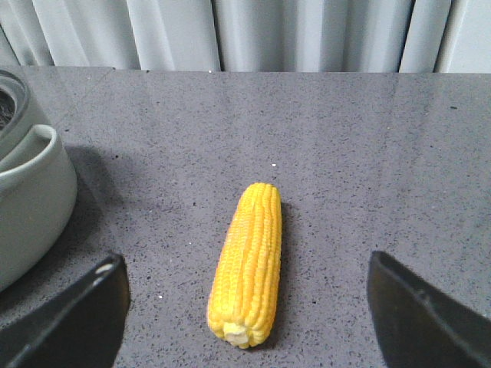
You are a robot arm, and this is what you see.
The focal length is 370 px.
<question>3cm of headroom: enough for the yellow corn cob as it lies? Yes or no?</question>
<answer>No</answer>
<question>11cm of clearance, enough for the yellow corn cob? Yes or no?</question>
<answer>Yes</answer>
